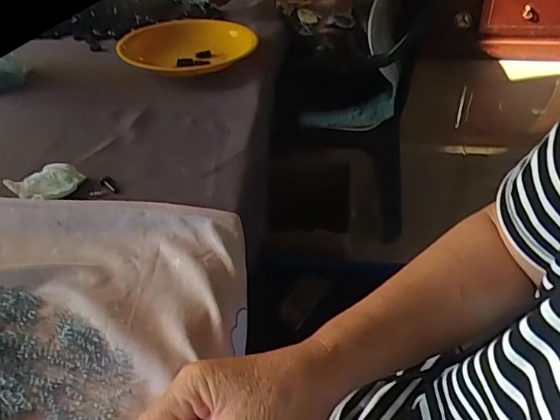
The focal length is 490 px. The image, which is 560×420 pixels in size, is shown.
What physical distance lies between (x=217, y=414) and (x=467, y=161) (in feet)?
7.406

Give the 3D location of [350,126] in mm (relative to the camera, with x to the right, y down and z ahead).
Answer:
(151, -179, 1050)

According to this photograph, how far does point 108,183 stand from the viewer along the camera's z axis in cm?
58.9

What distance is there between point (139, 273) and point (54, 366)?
117 mm

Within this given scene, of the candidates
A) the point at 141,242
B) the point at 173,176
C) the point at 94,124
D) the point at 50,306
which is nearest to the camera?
the point at 50,306

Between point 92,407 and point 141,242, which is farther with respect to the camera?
point 141,242

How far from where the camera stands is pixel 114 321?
0.432 metres

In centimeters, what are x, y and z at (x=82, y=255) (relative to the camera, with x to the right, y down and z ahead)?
(-20.2, 4.7, 50.3)

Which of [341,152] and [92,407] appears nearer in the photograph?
[92,407]

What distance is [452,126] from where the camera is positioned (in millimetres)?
2204

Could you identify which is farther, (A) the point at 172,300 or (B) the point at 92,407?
(A) the point at 172,300

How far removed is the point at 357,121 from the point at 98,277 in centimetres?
71.2

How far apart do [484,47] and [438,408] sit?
1.952m

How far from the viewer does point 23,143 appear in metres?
0.707

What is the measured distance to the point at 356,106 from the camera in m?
1.054

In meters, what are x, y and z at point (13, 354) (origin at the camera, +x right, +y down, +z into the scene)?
(-0.221, 0.120, 0.406)

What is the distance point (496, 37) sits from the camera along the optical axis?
1.899 metres

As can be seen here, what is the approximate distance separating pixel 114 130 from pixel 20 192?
0.228m

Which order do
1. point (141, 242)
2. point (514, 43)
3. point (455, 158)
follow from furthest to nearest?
point (455, 158) → point (514, 43) → point (141, 242)

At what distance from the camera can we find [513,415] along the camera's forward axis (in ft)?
0.813

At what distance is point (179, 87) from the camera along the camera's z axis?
0.779 meters

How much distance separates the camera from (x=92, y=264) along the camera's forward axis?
0.496 m

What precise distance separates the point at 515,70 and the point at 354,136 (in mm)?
1205
